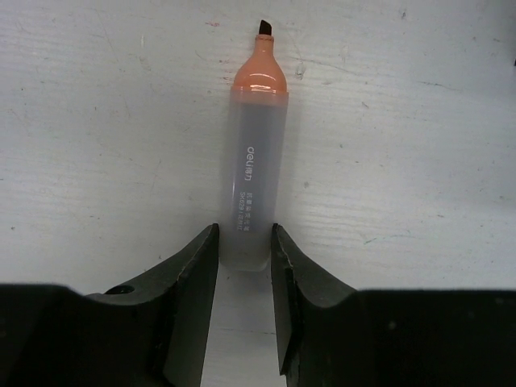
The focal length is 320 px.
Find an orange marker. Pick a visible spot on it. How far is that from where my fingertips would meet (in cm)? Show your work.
Where the fingertips would meet: pixel (244, 233), depth ~ 14.9 cm
Orange marker: pixel (259, 101), depth ~ 12.2 cm
Forward = object depth - fingertip depth = 12.2 - 14.9 = -2.7 cm
Right of the fingertips ~ 0.7 cm
Down from the fingertips ~ -5.4 cm
Straight-line distance = sqrt(forward**2 + right**2 + down**2) = sqrt((-2.7)**2 + 0.7**2 + (-5.4)**2) = 6.1 cm
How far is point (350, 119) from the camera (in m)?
0.137
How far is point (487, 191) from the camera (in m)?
0.146
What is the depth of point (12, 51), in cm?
12.9
